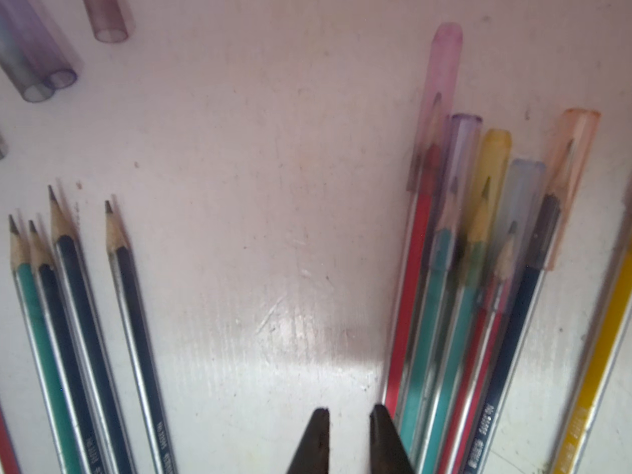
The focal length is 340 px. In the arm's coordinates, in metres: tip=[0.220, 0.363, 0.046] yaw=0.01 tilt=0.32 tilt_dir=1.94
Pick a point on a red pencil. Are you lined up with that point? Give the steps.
Red pencil: at (6, 470)
Spot straight below the gripper: (366, 358)
Error right in the image ~ -0.169 m
Error up in the image ~ -0.063 m
Image right, in the arm's axes = (cos(yaw), sin(yaw)) = (cos(0.01), sin(0.01)) = (1.000, 0.010)
Image up, in the arm's axes = (-sin(yaw), cos(yaw)) = (-0.010, 1.000)
Move = error right * image right + error up * image up = -0.169 * (1.000, 0.010) + (-0.063) * (-0.010, 1.000) = (-0.168, -0.065) m
Target = tip + move = (0.220, 0.363) + (-0.168, -0.065) = (0.052, 0.298) m
Length of the move = sqrt((-0.168)**2 + (-0.065)**2) = 0.180 m
Lined up (within 0.02 m)? 0.180 >= 0.02, so no
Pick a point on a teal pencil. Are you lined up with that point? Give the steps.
Teal pencil: at (63, 433)
Spot straight below the gripper: (366, 358)
Error right in the image ~ -0.131 m
Error up in the image ~ -0.039 m
Image right, in the arm's axes = (cos(yaw), sin(yaw)) = (cos(0.01), sin(0.01)) = (1.000, 0.010)
Image up, in the arm's axes = (-sin(yaw), cos(yaw)) = (-0.010, 1.000)
Move = error right * image right + error up * image up = -0.131 * (1.000, 0.010) + (-0.039) * (-0.010, 1.000) = (-0.131, -0.040) m
Target = tip + move = (0.220, 0.363) + (-0.131, -0.040) = (0.089, 0.323) m
Length of the move = sqrt((-0.131)**2 + (-0.040)**2) = 0.137 m
Lined up (within 0.02 m)? 0.137 >= 0.02, so no
